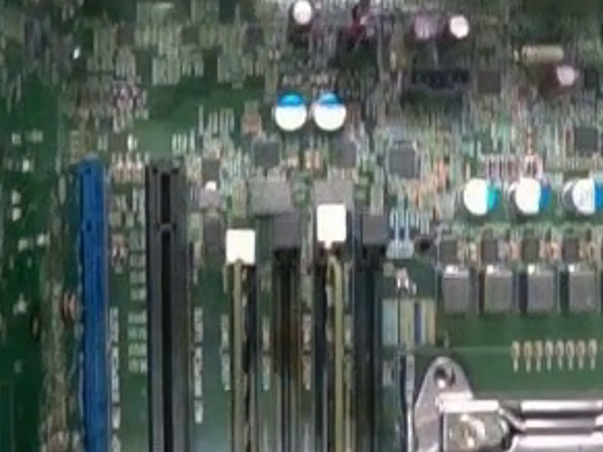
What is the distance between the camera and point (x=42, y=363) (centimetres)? 16.1 cm
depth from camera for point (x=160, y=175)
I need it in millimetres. 195 mm
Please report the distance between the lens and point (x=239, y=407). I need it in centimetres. 19.6 cm
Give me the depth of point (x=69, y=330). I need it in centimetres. 18.0 cm
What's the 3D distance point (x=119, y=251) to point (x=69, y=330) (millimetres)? 29 mm
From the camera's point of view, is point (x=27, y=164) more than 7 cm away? yes
